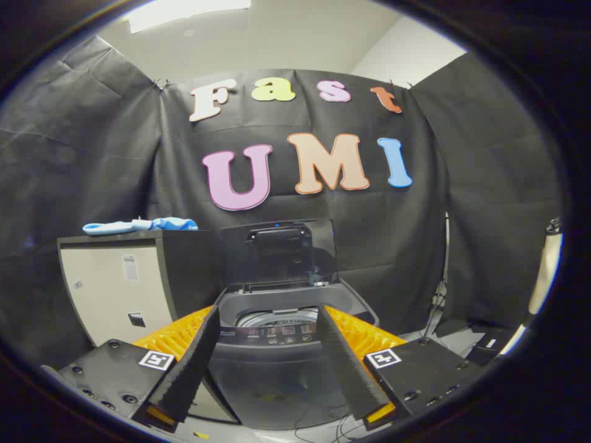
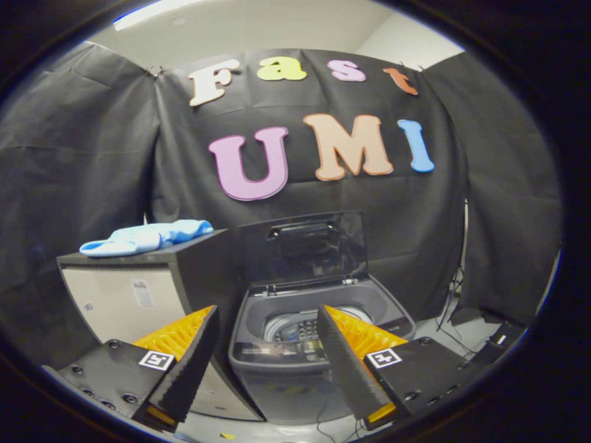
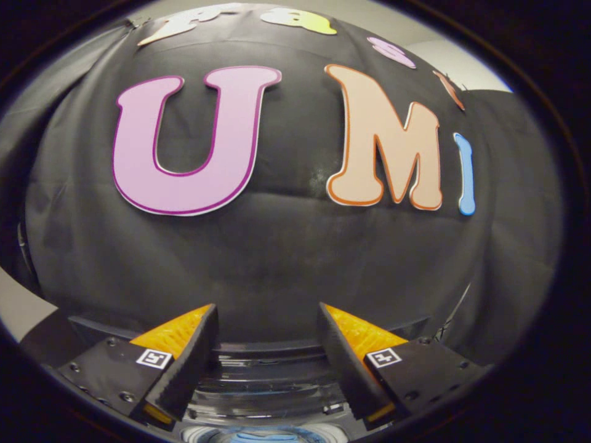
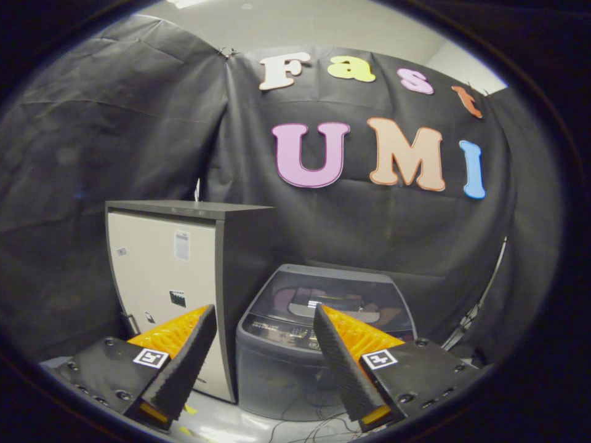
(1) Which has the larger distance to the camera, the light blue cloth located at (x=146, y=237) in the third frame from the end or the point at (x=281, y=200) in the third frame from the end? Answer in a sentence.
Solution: The point at (x=281, y=200) in the third frame from the end is more distant.
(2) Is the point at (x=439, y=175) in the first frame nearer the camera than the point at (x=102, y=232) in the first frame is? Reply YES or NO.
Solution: NO
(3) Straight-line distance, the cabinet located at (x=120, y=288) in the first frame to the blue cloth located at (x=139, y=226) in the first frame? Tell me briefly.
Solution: Straight line: 142 mm.
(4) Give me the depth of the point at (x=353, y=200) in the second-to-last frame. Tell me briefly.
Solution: Looks like 317 mm.
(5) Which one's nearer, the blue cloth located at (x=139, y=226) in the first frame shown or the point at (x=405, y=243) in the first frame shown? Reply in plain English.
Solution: The blue cloth located at (x=139, y=226) in the first frame shown, it seems.
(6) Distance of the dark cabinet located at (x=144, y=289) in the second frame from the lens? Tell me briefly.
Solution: About 211 mm from the camera.
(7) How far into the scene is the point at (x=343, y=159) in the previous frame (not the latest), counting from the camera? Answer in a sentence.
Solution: It's 300 mm away.
